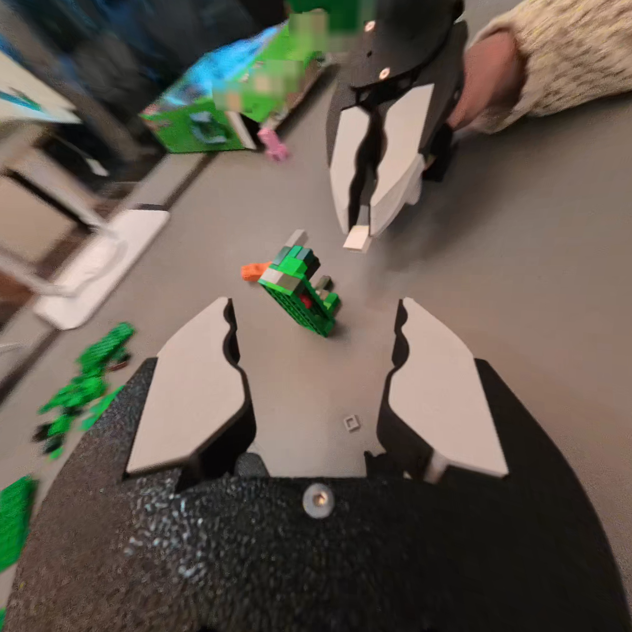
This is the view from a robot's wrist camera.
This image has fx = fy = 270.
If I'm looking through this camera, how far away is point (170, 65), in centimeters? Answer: 281.1 cm
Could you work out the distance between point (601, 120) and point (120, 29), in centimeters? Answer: 433.1 cm
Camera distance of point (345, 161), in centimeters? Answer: 19.8 cm
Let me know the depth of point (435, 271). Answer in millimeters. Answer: 206 mm
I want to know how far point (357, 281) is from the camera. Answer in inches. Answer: 9.0 in
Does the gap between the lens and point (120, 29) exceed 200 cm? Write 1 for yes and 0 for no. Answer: 1
